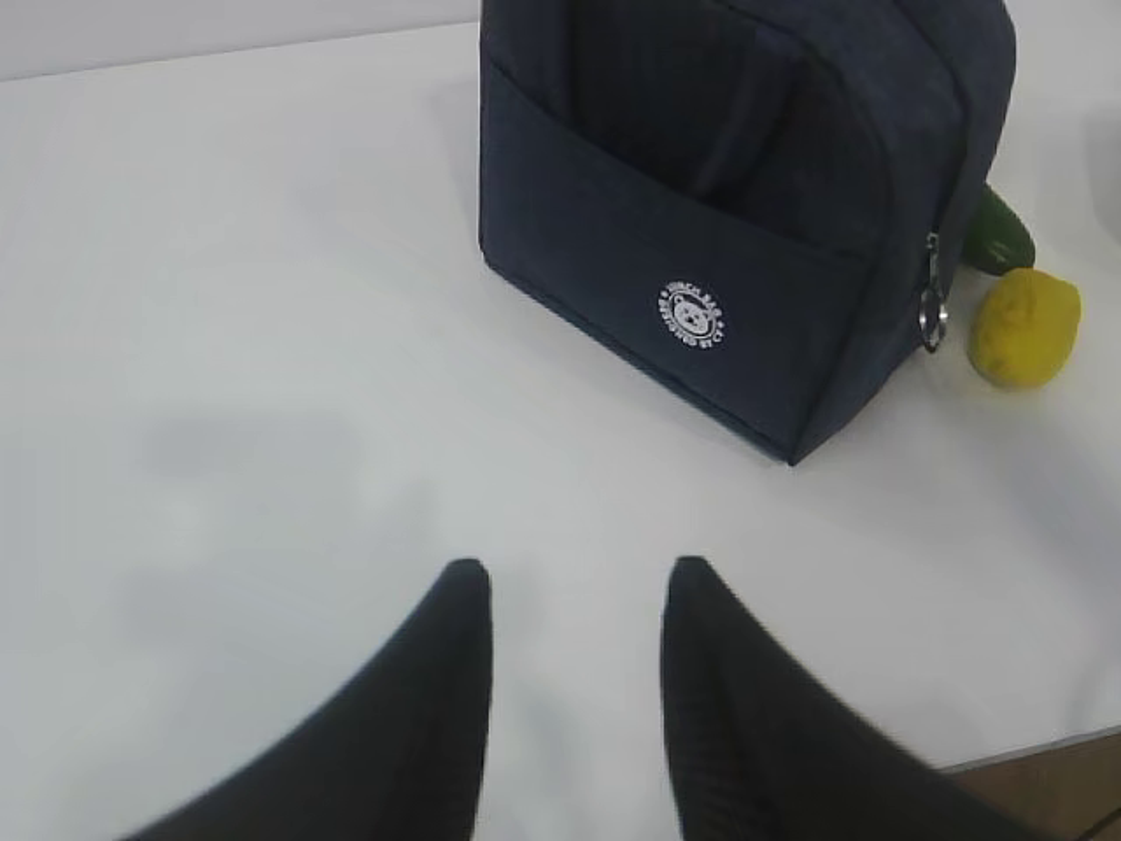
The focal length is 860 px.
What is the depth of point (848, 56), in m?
0.278
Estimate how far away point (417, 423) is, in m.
0.423
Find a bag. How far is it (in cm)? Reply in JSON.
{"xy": [734, 195], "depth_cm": 32.8}
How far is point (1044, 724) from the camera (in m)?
0.336
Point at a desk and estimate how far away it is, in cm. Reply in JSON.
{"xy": [261, 351], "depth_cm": 45.1}
